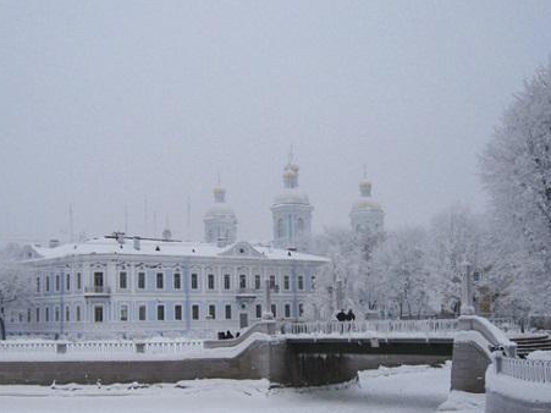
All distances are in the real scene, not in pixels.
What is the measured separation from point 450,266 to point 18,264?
103ft

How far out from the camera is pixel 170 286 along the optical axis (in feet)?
205

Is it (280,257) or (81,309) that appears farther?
(280,257)

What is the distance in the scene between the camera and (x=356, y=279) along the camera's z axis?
68.0 metres

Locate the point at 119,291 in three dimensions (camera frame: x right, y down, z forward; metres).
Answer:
(-11.03, 5.99, 59.23)

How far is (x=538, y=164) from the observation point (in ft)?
101

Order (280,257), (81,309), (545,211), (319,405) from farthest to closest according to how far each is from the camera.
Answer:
(280,257) > (81,309) > (319,405) > (545,211)

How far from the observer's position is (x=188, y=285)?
2505 inches

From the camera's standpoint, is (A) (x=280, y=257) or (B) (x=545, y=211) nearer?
(B) (x=545, y=211)

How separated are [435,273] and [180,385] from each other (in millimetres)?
24223

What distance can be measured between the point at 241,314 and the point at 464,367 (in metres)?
35.0

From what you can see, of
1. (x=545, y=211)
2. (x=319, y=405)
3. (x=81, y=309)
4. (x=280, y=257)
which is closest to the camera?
(x=545, y=211)

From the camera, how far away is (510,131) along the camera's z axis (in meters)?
32.2

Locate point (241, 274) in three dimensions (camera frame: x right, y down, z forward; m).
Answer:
(-2.73, 5.42, 67.62)

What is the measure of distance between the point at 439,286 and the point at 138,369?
83.2 ft

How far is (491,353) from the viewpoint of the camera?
100 ft

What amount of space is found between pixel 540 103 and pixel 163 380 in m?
21.2

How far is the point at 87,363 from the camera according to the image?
132ft

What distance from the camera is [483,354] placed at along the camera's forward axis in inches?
1277

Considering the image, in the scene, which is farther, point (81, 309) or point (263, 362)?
point (81, 309)

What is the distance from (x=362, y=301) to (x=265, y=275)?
8.11 m

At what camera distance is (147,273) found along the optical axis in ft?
201

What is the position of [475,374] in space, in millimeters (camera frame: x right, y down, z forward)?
(7625, 6408, 32624)
